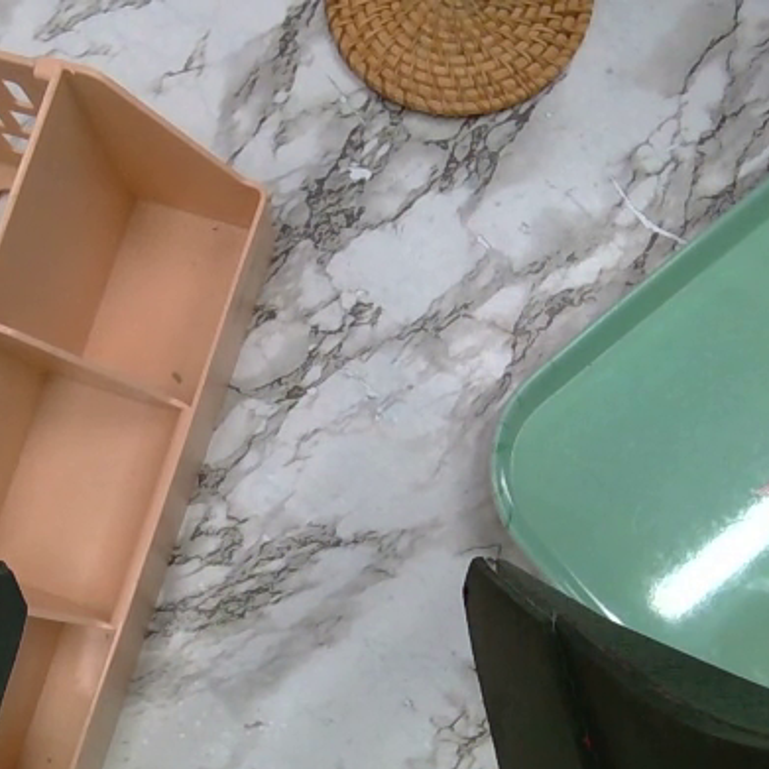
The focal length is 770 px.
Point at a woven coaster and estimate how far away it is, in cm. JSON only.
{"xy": [439, 58], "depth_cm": 30.8}
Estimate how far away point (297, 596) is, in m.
0.298
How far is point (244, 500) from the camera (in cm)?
30.3
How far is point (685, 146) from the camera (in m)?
0.302
